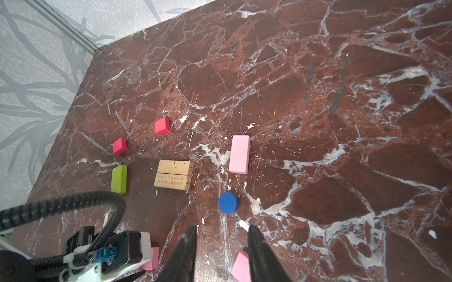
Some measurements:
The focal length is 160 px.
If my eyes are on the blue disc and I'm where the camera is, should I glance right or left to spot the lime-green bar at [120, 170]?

left

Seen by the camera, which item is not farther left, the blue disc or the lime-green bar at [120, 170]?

the blue disc

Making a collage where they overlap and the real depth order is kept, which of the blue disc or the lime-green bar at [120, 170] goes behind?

the lime-green bar

